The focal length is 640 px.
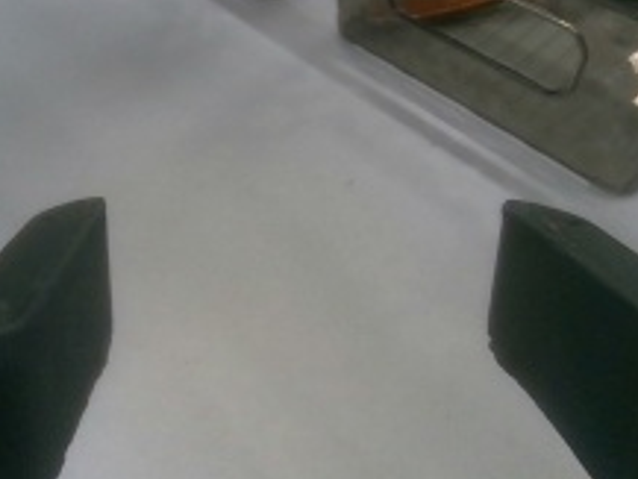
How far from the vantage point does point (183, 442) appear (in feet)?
0.676

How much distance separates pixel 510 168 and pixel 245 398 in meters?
0.137

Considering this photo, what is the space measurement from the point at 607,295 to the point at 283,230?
176mm

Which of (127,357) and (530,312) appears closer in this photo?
(530,312)

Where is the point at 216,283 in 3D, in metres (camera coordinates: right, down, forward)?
(-0.039, 0.016, 0.237)

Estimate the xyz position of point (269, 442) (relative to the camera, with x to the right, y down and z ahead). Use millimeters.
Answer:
(-17, 64, 206)

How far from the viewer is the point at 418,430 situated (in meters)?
0.208

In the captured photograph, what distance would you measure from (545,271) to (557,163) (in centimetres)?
18.7

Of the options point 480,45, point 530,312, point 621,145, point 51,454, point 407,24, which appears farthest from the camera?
point 480,45

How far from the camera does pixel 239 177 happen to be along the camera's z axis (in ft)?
0.863

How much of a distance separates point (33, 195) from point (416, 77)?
0.574ft

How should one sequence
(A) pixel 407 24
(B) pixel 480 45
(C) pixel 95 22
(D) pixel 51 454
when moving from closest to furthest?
(D) pixel 51 454 < (A) pixel 407 24 < (B) pixel 480 45 < (C) pixel 95 22

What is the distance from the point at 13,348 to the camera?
0.206 ft

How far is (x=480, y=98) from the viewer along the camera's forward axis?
26.8 cm

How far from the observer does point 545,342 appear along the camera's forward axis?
0.304 ft

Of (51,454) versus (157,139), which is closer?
(51,454)

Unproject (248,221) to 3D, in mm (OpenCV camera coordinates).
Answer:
(-28, -7, 252)

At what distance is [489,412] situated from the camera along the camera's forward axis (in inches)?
8.32

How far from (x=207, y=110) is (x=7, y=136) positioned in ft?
0.308

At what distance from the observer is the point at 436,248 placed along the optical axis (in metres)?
0.244

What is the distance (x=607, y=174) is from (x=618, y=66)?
48 millimetres

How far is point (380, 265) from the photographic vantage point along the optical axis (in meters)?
0.240

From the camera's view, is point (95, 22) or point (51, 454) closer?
point (51, 454)
